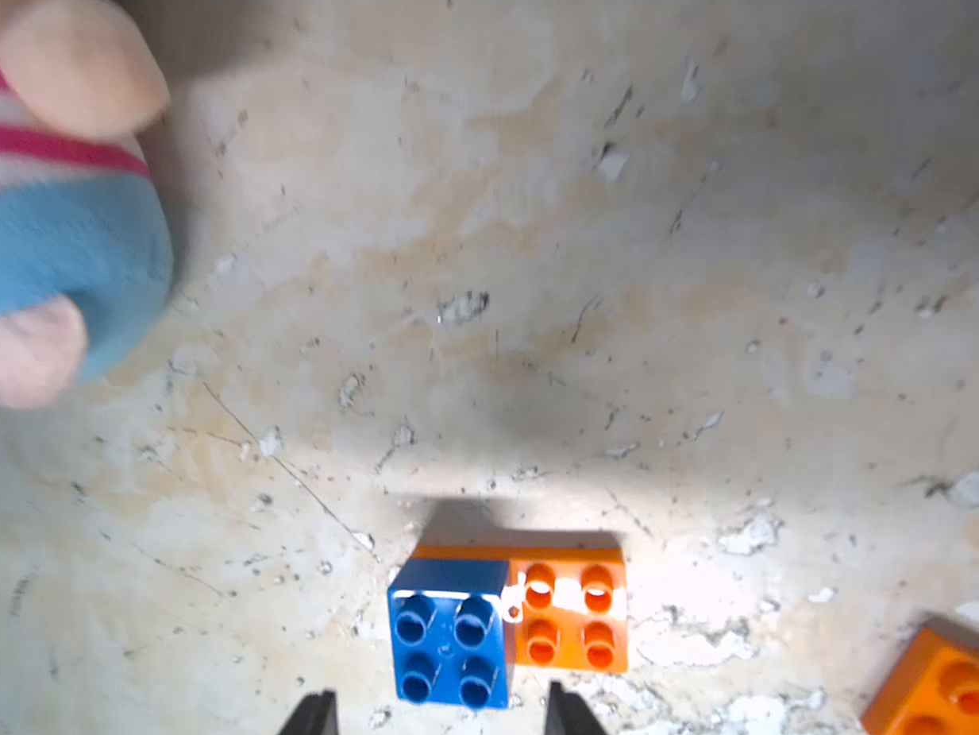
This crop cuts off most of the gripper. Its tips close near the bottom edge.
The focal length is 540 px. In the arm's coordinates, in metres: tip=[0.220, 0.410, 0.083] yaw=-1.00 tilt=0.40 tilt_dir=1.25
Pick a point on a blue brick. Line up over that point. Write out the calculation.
Blue brick: at (451, 637)
Spot straight below the gripper: (465, 607)
Offset right in the picture ≈ -0.003 m
Offset up in the picture ≈ -0.009 m
Picture right, in the arm's axes = (cos(yaw), sin(yaw)) = (cos(-1.00), sin(-1.00)) = (0.540, -0.841)
Picture up, in the arm's axes = (-sin(yaw), cos(yaw)) = (0.841, 0.540)
Move = offset right × picture right + offset up × picture up = -0.003 × (0.540, -0.841) + (-0.009) × (0.841, 0.540) = (-0.009, -0.002) m
Goal = tip + move = (0.220, 0.410) + (-0.009, -0.002) = (0.211, 0.408) m
Length of the move = √((-0.009)² + (-0.002)²) = 0.009 m
Already lined up (within 0.02 m)? 0.009 < 0.02, so yes
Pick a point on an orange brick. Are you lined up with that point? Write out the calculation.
Orange brick: at (969, 723)
Spot straight below the gripper: (465, 607)
Offset right in the picture ≈ 0.122 m
Offset up in the picture ≈ -0.024 m
Picture right, in the arm's axes = (cos(yaw), sin(yaw)) = (cos(-1.00), sin(-1.00)) = (0.540, -0.841)
Picture up, in the arm's axes = (-sin(yaw), cos(yaw)) = (0.841, 0.540)
Move = offset right × picture right + offset up × picture up = 0.122 × (0.540, -0.841) + (-0.024) × (0.841, 0.540) = (0.046, -0.116) m
Goal = tip + move = (0.220, 0.410) + (0.046, -0.116) = (0.266, 0.294) m
Length of the move = √(0.046² + (-0.116)²) = 0.125 m
Lined up (within 0.02 m)? 0.125 ≥ 0.02, so no
